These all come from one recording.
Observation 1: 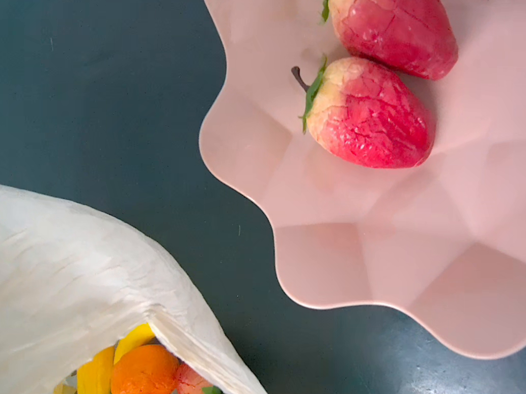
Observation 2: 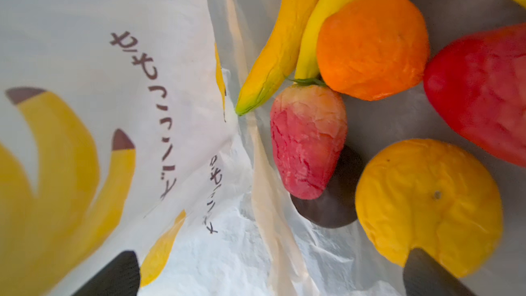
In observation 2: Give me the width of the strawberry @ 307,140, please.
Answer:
roughly 4.8 cm
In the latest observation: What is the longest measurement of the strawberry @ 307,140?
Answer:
roughly 6.9 cm
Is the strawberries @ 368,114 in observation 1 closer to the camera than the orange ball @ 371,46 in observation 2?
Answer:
no
